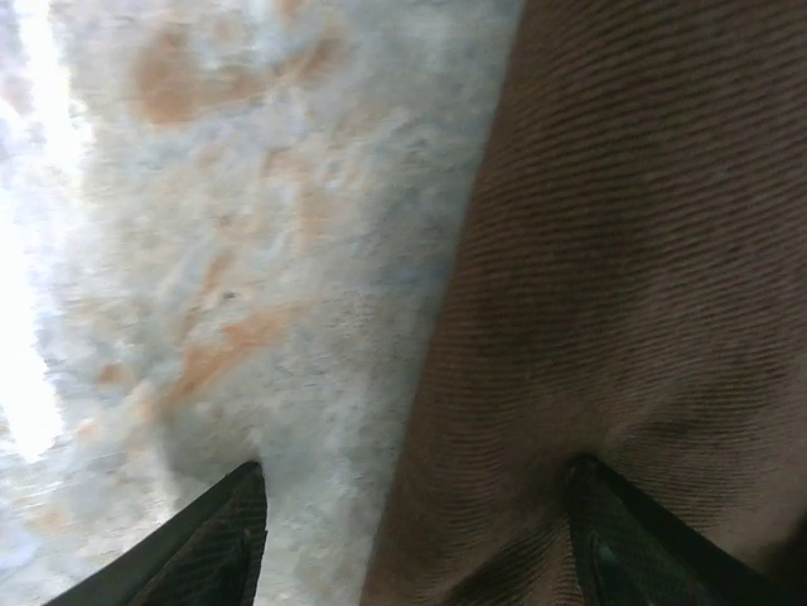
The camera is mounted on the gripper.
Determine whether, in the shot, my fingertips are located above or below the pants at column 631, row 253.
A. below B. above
A.
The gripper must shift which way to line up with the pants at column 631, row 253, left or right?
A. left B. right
B.
